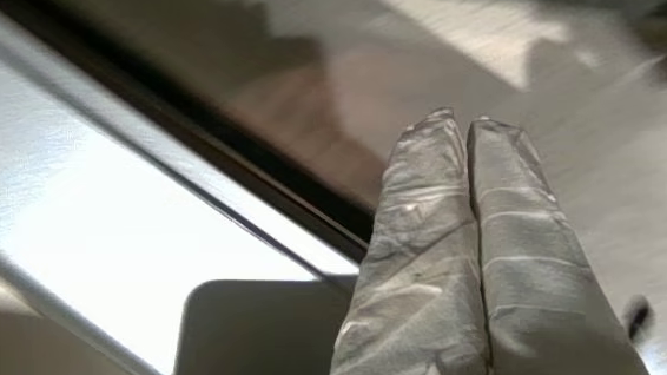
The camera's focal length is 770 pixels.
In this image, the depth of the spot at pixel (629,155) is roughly 382 mm.
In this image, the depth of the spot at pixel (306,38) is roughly 404 mm.
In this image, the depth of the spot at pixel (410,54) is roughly 397 mm.
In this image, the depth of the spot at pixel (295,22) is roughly 404 mm.
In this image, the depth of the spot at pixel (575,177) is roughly 384 mm.
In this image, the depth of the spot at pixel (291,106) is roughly 402 mm.
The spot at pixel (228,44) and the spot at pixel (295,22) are 37 mm apart.
